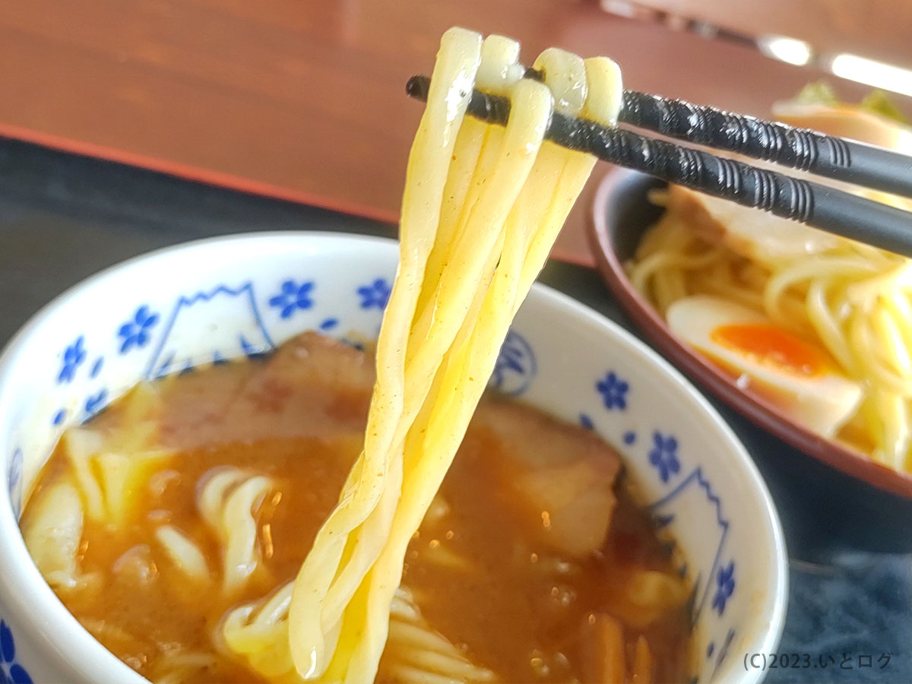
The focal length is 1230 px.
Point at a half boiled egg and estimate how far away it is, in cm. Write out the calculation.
Location: (767, 360)
Endpoints: (675, 302), (852, 413)
Span in the image = sqrt((852 - 675)^2 + (413 - 302)^2) = 209 px
Real span ≈ 5.3 cm
Distance = focal length * real span / span in the image = 1230 * 5.3 / 209 = 31.2 cm
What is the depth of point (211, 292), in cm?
26.7
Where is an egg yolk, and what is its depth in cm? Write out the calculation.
Location: (772, 347)
Endpoints: (714, 329), (828, 365)
Span in the image = sqrt((828 - 714)^2 + (365 - 329)^2) = 120 px
Real span ≈ 3.1 cm
Distance = focal length * real span / span in the image = 1230 * 3.1 / 120 = 31.8 cm
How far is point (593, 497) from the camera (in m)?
0.269
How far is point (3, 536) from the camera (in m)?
0.204
